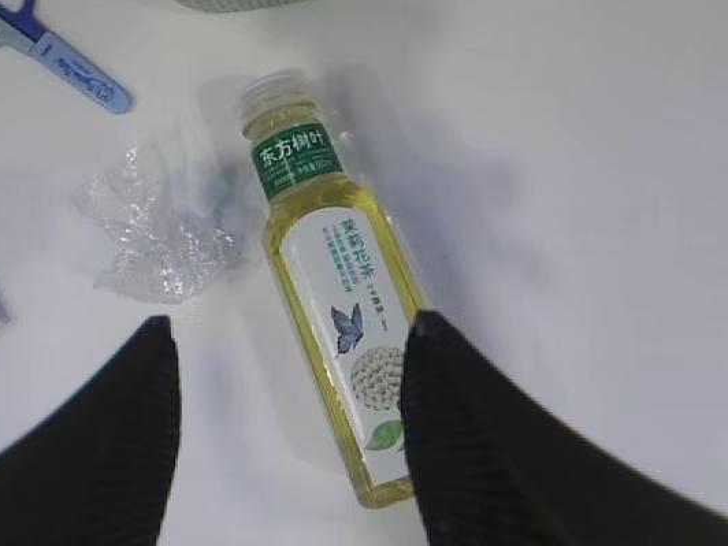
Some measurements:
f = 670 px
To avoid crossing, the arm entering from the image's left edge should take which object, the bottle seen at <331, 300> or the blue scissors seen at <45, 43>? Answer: The blue scissors.
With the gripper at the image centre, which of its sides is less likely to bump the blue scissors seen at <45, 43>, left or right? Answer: Right.
